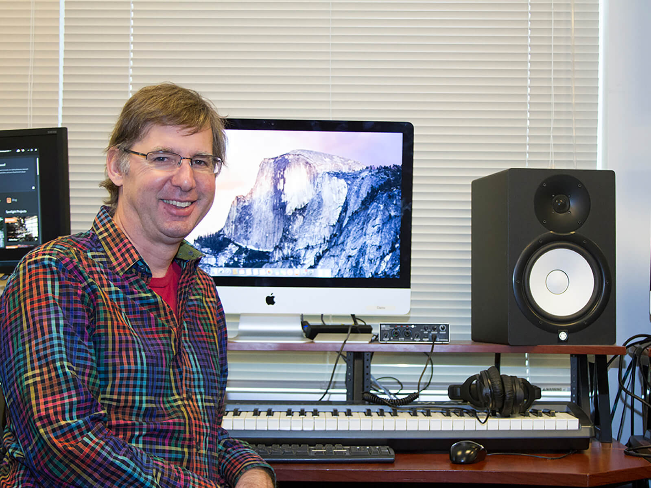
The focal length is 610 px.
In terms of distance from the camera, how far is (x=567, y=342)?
1.56 meters

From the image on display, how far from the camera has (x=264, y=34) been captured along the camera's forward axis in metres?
2.13

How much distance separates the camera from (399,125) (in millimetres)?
1746

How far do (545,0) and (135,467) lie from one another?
199 centimetres

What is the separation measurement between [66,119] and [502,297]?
158cm

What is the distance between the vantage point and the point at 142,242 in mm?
1151

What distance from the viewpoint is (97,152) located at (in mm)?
2137

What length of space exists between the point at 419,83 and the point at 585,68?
1.91 feet

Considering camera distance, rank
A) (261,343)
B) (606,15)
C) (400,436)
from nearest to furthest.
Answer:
1. (400,436)
2. (261,343)
3. (606,15)

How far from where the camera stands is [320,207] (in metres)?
1.74

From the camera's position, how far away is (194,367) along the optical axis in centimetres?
114

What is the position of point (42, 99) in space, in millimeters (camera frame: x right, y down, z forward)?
(-987, -504, 2141)

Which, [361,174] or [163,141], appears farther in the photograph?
[361,174]

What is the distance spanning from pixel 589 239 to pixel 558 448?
530mm

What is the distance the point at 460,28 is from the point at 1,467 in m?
1.88

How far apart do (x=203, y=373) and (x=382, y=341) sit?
1.97ft

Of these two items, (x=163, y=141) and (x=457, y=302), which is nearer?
(x=163, y=141)

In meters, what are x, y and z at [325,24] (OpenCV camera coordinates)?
(0.00, -0.77, 2.14)

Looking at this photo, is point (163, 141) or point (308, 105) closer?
point (163, 141)

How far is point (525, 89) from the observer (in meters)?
2.14

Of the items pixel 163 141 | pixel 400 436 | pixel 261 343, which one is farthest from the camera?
pixel 261 343

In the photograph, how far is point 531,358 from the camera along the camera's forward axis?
2107mm

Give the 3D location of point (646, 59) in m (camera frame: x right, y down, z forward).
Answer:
(1.07, -0.62, 2.04)
